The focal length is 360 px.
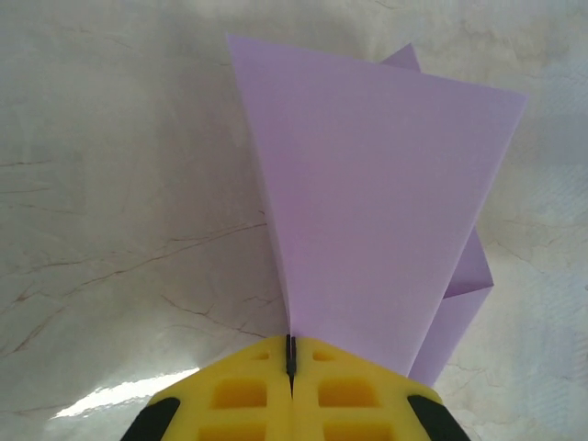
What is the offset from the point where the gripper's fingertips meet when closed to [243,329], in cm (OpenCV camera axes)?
(-1.6, 0.2, 3.3)

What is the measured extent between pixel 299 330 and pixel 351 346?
2.1 cm

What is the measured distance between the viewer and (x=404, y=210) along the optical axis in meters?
0.123

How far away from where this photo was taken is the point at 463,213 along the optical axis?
5.00 inches

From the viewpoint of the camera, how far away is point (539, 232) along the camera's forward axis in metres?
0.270

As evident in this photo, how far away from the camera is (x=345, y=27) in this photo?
14.2 centimetres

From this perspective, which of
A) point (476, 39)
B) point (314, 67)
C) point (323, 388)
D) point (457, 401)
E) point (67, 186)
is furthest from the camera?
point (457, 401)

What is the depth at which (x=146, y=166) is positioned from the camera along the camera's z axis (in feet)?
0.336

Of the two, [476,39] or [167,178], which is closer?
[167,178]

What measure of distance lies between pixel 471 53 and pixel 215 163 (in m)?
0.166

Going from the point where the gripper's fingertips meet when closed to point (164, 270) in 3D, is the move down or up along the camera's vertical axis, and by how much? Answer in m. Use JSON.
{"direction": "up", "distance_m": 0.021}

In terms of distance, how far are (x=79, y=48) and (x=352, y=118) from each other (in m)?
0.078

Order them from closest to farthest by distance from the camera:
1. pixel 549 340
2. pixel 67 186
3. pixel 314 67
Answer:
pixel 67 186 → pixel 314 67 → pixel 549 340

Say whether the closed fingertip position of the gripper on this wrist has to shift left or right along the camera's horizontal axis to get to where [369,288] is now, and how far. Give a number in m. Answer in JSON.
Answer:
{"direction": "right", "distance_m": 0.028}

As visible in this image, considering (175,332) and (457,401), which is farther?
(457,401)

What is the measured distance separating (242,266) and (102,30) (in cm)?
7.9

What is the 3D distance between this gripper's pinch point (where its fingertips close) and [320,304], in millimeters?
38

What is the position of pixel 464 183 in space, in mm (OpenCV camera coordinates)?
(61, -13, 124)

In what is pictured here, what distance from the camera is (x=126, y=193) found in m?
0.100

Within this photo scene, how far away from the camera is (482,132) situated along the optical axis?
12.0cm

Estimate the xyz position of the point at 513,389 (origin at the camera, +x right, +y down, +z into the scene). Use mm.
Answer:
(167, 125, 266)

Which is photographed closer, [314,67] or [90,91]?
[90,91]

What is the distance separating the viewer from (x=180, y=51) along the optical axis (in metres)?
0.105

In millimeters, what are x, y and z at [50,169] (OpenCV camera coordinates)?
(-59, -13, 89)

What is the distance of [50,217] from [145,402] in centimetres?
6.1

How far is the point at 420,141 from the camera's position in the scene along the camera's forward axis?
0.389ft
